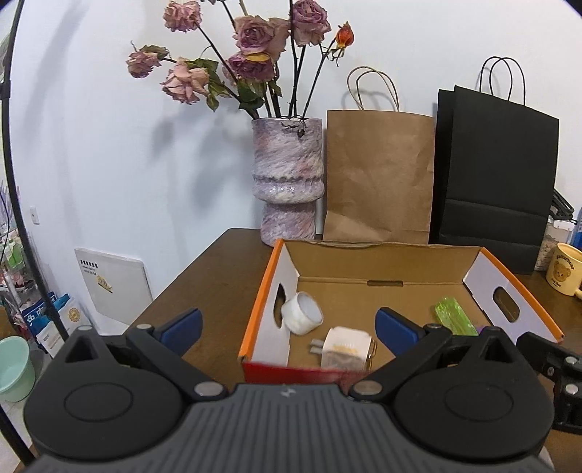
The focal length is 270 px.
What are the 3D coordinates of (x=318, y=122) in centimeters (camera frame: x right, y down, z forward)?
(4.9, -20.6, 43.3)

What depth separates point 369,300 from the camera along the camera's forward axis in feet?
1.205

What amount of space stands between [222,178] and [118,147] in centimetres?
36.1

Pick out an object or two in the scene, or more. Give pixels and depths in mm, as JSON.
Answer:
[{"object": "white charger", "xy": [346, 349], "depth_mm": 233}]

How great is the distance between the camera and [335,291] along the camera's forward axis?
38.7 cm

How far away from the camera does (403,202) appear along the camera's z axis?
0.462 m

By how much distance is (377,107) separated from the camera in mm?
471

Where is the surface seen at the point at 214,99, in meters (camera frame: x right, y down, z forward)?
(-0.121, -0.231, 0.383)

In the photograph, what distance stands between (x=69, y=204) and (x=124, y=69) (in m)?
0.571

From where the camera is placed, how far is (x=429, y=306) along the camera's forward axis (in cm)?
34.6

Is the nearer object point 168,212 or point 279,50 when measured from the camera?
point 279,50

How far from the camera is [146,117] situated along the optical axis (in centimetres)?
58.4

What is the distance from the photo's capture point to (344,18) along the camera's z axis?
401 mm

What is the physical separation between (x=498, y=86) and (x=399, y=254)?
0.450 m

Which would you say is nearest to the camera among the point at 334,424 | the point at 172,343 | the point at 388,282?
the point at 334,424

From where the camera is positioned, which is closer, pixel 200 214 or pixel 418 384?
pixel 418 384

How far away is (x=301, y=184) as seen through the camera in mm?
453

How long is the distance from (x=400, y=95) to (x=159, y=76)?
1.867 ft
